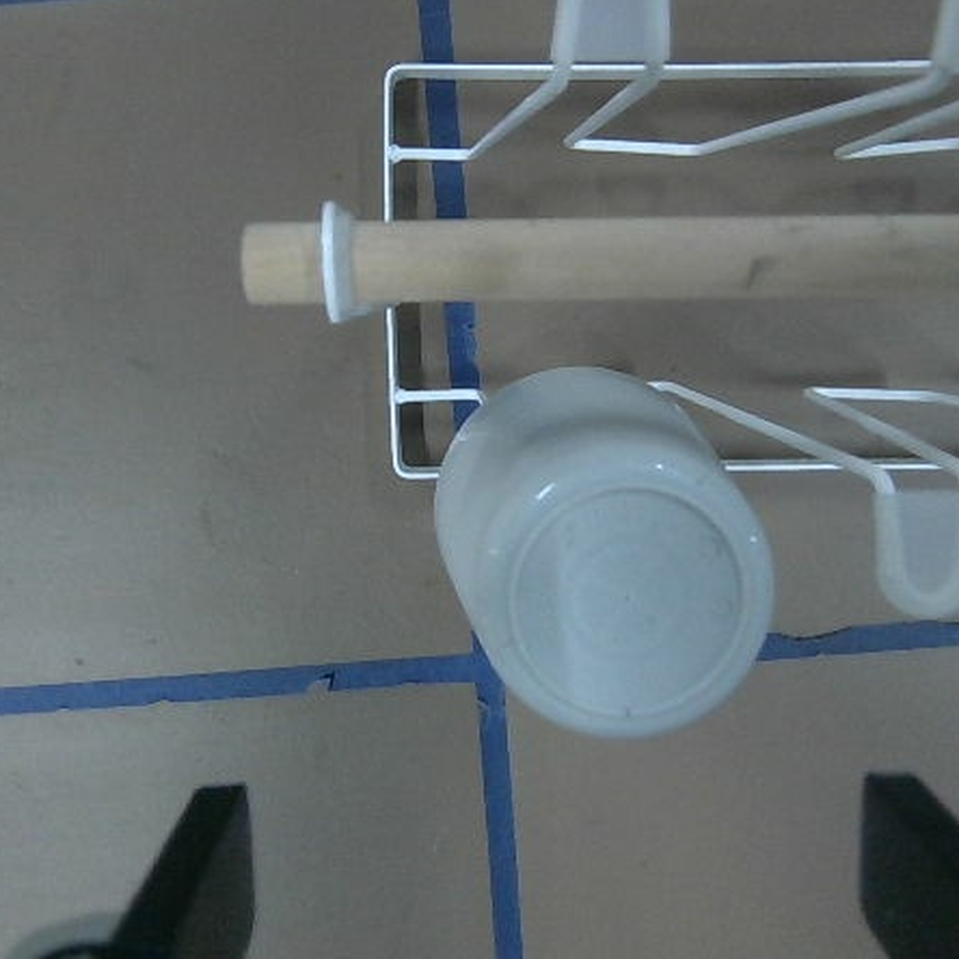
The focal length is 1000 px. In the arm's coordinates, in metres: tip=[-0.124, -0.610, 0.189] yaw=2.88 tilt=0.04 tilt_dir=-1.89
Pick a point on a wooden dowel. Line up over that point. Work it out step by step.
Wooden dowel: at (910, 255)
Going straight down, the gripper lands at: (510, 570)
Offset right in the picture ≈ 0.061 m
Offset up in the picture ≈ 0.086 m
Picture right, in the arm's axes = (cos(yaw), sin(yaw)) = (cos(2.88), sin(2.88)) = (-0.966, 0.259)
Picture up, in the arm's axes = (-sin(yaw), cos(yaw)) = (-0.259, -0.966)
Move = offset right × picture right + offset up × picture up = 0.061 × (-0.966, 0.259) + 0.086 × (-0.259, -0.966) = (-0.081, -0.067) m
Goal = tip + move = (-0.124, -0.610) + (-0.081, -0.067) = (-0.205, -0.677) m
Length of the move = √((-0.081)² + (-0.067)²) = 0.105 m
Lined up to begin with (within 0.02 m)? 0.105 ≥ 0.02, so no
